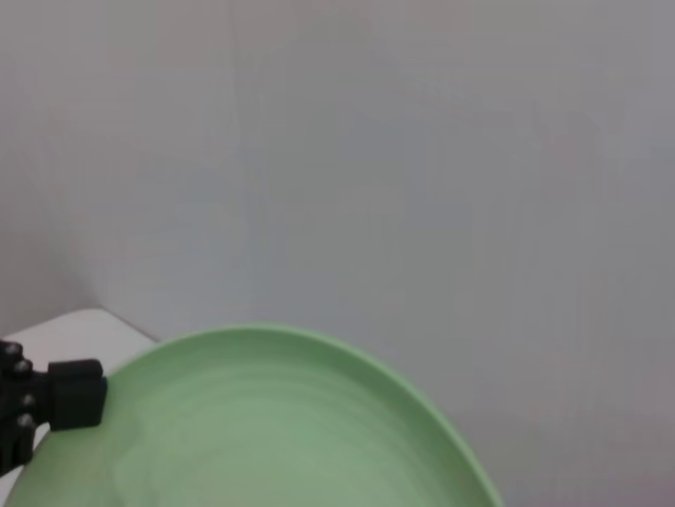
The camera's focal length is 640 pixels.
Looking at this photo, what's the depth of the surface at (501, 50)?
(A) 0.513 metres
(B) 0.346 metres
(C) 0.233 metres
B
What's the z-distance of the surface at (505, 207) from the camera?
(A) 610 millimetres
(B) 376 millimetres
B
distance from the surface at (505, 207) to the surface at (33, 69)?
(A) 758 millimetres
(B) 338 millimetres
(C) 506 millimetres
C
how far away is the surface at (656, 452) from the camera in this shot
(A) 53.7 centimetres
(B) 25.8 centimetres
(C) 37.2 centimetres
C
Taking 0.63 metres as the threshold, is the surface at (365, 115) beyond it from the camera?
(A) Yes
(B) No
B
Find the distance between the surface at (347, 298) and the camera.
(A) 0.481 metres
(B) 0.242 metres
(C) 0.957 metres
A
